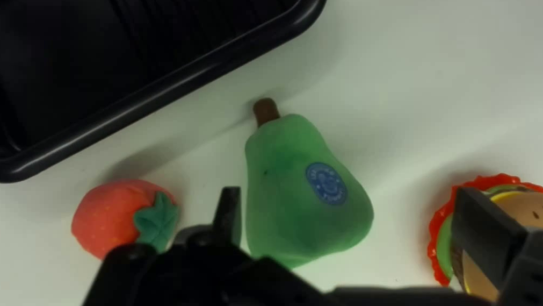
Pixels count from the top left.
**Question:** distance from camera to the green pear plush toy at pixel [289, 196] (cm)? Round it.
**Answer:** 17

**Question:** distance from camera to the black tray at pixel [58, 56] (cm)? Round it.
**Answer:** 25

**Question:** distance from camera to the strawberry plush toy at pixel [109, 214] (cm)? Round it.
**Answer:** 20

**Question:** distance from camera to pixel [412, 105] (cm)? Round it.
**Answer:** 24

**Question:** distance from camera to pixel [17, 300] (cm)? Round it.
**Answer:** 25

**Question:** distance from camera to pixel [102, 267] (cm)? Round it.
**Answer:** 10

